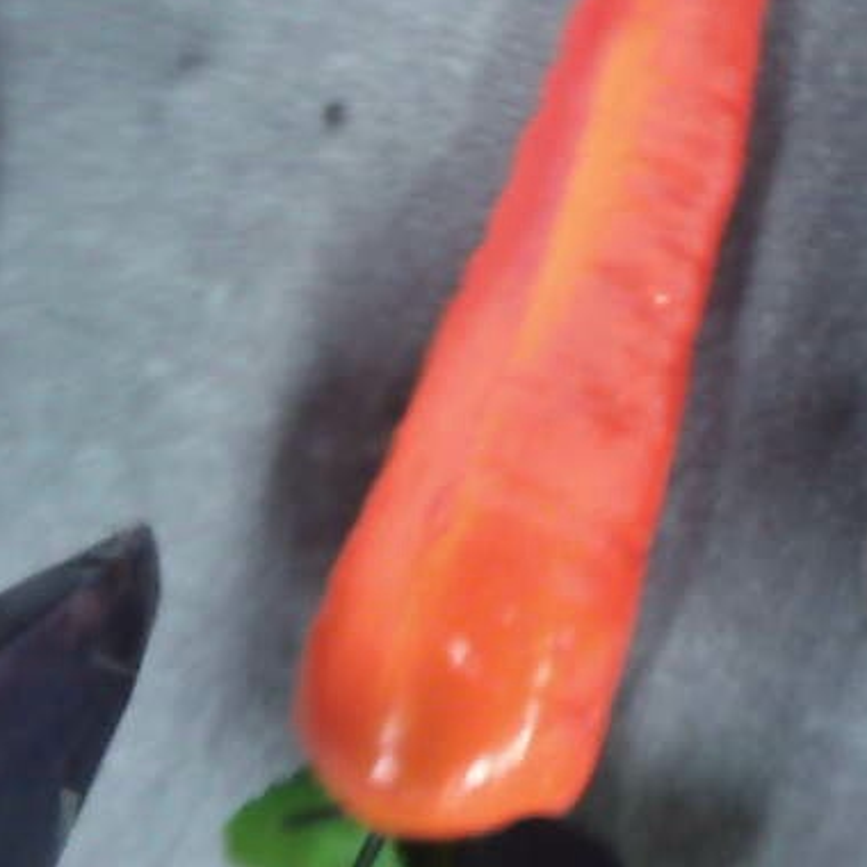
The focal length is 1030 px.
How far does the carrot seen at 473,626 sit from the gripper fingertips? 2.0 cm.
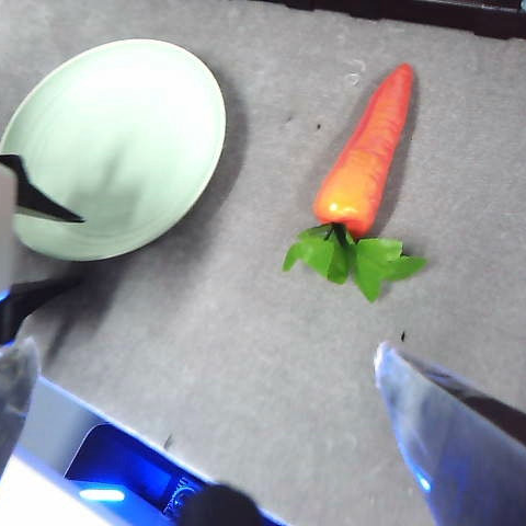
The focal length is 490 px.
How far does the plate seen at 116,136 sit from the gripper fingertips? 32.8 cm.
